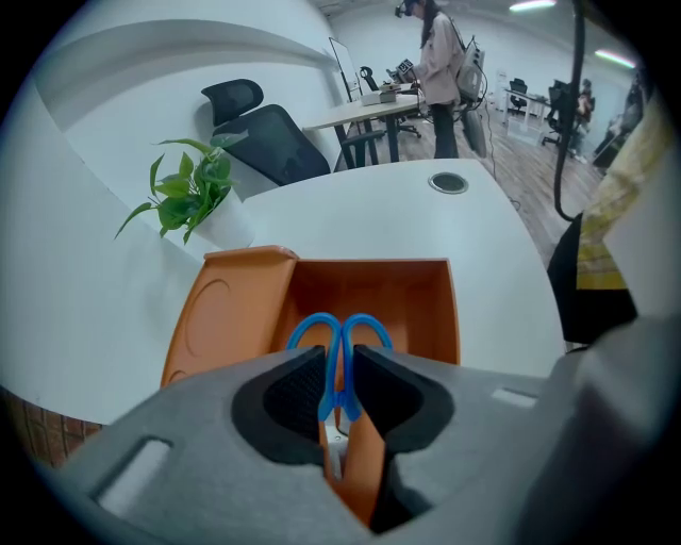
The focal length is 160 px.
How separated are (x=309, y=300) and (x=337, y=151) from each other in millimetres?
2223

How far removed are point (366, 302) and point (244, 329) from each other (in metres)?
0.11

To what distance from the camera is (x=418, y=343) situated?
0.13 m

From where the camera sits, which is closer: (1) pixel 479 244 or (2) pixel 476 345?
(2) pixel 476 345

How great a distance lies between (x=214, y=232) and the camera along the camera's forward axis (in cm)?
21.4

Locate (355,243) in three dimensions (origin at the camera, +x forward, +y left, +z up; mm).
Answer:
(207, -21, 33)

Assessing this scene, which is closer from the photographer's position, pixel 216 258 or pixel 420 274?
pixel 420 274

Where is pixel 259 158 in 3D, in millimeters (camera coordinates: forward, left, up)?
(502, 309, 422)

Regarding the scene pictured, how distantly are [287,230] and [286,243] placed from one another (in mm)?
30

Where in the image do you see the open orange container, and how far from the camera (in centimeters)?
(410, 300), 14.5 centimeters

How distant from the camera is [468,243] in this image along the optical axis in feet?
0.51

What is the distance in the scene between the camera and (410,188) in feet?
0.74

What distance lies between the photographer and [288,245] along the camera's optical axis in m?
0.25

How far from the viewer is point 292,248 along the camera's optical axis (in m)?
0.24

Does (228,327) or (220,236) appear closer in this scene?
(228,327)

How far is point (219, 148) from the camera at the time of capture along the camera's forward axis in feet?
0.58

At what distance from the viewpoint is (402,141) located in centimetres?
156.8

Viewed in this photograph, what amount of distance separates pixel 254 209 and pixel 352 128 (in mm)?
2841
